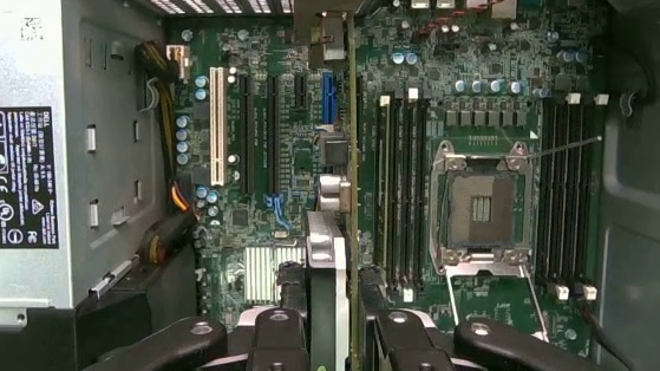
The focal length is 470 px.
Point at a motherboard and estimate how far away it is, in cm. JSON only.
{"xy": [488, 91], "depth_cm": 34.5}
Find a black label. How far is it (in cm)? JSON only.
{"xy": [0, 182], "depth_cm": 20.8}
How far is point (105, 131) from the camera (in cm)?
25.0
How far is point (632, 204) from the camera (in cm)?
32.0
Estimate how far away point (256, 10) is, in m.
0.321
